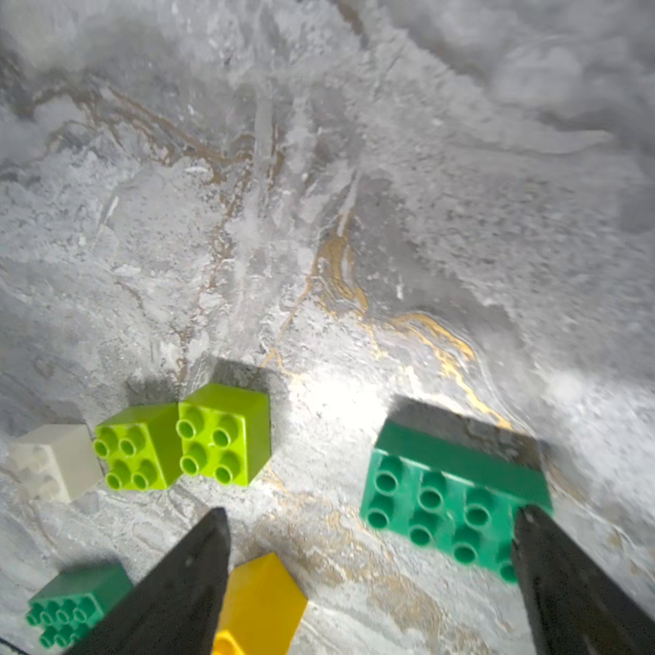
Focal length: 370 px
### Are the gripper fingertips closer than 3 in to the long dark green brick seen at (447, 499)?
Yep

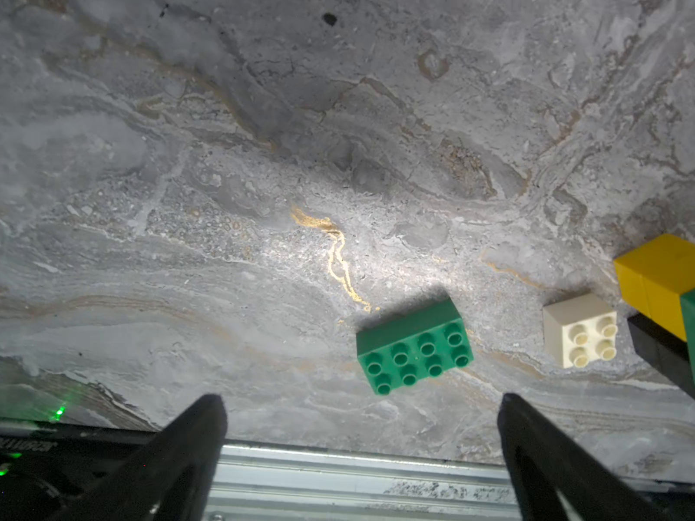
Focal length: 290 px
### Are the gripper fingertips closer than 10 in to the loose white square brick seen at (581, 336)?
Yep

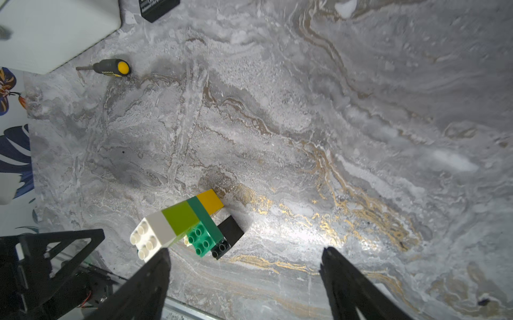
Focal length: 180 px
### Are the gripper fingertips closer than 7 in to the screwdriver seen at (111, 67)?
Nope

